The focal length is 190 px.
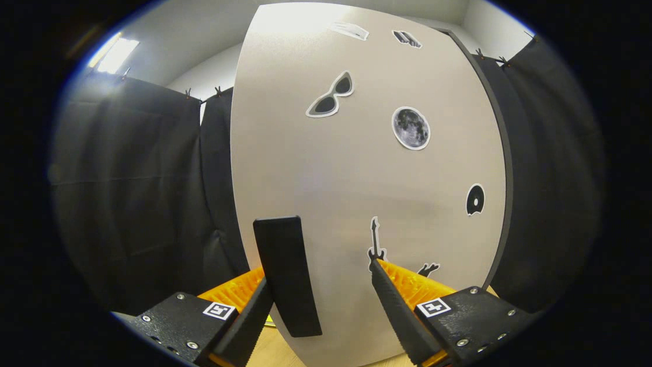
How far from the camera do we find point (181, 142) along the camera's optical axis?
79.0 cm

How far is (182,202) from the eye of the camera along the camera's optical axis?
0.749m

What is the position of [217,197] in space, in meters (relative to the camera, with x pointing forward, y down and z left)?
(0.880, 0.081, 0.564)

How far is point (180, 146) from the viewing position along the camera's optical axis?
78.4 centimetres

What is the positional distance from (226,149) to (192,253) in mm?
641

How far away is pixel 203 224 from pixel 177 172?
0.329m

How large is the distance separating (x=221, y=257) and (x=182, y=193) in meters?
0.423

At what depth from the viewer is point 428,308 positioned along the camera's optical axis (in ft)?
0.206

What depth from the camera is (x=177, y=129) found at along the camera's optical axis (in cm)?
76.8

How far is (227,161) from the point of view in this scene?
0.898 metres

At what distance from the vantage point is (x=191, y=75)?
3.658 feet

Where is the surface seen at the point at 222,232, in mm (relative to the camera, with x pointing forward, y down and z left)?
(859, 288, 539)

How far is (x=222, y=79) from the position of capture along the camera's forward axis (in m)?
1.006

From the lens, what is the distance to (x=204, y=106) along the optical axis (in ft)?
3.180

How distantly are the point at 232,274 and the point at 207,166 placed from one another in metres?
0.684

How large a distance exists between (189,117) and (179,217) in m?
0.663

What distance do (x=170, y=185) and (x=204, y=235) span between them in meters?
0.333

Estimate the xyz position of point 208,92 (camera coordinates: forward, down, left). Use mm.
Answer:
(1026, -751, 845)
